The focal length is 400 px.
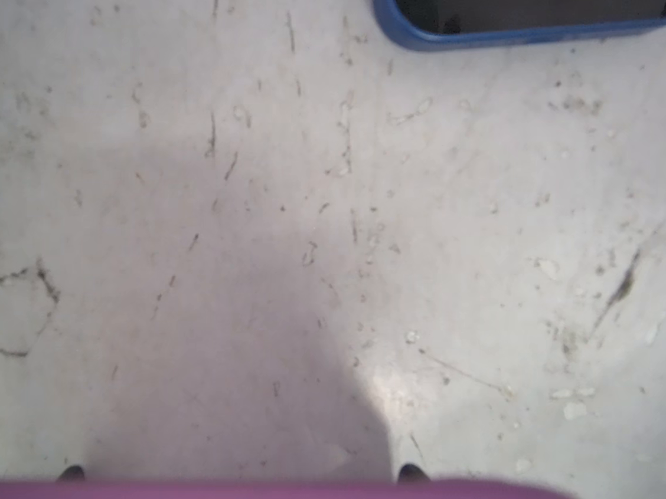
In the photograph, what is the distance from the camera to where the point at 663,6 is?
102 mm

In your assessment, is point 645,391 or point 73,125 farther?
point 645,391

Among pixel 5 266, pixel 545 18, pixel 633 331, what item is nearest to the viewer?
pixel 5 266

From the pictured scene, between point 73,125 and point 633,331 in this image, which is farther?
point 633,331

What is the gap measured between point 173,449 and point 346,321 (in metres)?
0.051

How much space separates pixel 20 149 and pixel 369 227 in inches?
3.12

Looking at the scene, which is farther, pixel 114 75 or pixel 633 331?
pixel 633 331

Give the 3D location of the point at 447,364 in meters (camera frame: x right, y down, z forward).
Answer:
(0.027, 0.027, 0.106)

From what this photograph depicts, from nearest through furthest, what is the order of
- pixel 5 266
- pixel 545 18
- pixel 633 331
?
1. pixel 5 266
2. pixel 545 18
3. pixel 633 331

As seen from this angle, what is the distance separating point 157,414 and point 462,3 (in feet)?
0.351

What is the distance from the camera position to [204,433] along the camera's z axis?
91mm

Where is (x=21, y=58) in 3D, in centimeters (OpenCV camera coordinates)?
(-6.5, -3.8, 7.3)

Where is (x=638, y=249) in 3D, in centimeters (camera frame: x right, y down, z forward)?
(7.1, 0.0, 11.6)

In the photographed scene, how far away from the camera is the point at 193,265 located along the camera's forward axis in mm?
87

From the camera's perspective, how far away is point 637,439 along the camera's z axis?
0.404ft

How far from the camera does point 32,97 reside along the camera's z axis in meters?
0.074

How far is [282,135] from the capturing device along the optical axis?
8.9 centimetres

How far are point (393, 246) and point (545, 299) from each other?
4.0 centimetres

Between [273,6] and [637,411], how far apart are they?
0.428ft

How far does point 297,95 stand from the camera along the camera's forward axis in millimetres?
89

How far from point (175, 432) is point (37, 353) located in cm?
3.7

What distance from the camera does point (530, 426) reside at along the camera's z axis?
4.51 inches

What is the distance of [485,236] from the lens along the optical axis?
10.5cm
